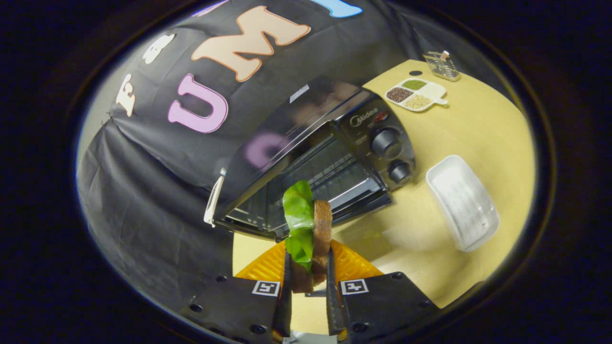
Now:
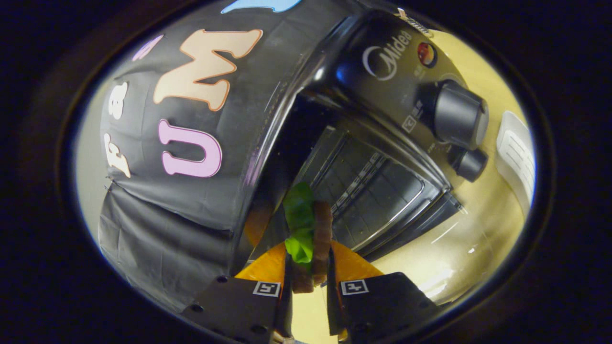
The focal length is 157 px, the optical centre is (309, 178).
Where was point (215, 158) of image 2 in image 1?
[218, 119]
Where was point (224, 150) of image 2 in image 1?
[229, 114]
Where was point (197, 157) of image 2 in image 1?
[202, 113]
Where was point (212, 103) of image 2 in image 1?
[240, 74]
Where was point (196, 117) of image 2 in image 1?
[219, 80]
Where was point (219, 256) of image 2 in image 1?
[185, 212]
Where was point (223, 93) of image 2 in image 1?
[252, 69]
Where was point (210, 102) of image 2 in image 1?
[238, 73]
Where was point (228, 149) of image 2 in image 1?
[233, 115]
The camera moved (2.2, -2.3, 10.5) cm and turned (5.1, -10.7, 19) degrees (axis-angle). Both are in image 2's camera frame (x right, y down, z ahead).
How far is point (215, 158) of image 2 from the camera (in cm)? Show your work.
In image 1: (218, 119)
Lens distortion: too large to triangulate
Depth by eye ≈ 53.7 cm
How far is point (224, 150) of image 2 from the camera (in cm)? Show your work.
In image 1: (229, 114)
Lens distortion: too large to triangulate
Depth by eye ≈ 52.4 cm
